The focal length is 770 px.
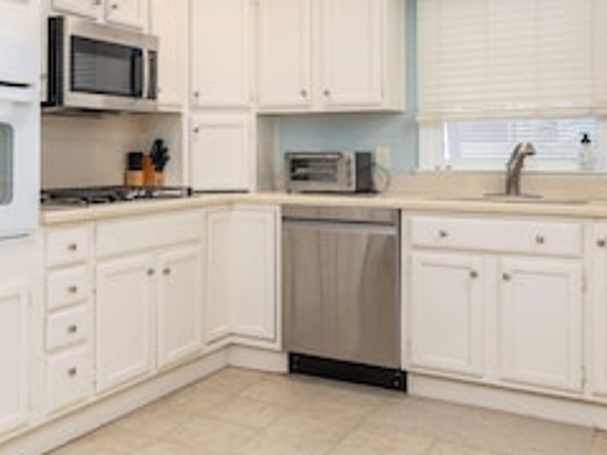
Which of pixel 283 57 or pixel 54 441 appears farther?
pixel 283 57

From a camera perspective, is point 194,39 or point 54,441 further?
point 194,39

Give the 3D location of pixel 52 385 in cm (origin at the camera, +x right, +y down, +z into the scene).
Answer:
(-100, 62, 294)

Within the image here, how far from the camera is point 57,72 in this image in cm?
326

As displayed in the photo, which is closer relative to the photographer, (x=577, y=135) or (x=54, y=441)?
(x=54, y=441)

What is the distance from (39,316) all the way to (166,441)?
2.53 ft

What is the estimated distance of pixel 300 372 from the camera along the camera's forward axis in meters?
4.21

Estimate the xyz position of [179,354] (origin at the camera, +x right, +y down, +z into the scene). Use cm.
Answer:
(-63, 62, 379)

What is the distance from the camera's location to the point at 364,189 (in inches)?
177

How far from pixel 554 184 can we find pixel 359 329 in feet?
4.02

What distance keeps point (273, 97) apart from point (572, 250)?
1.74 metres

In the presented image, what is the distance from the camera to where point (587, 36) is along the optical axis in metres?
4.12

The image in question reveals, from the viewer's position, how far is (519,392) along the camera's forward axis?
3.85m

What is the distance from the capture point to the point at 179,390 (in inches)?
153

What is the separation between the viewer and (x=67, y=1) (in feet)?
11.1

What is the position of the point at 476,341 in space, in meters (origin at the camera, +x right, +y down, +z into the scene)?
(0.74, 0.50, 3.83)

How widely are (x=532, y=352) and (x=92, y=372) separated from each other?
1939 mm

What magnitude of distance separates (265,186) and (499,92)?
1378mm

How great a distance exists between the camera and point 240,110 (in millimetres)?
4455

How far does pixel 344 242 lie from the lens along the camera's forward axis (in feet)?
13.0

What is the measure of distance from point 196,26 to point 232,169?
85 cm
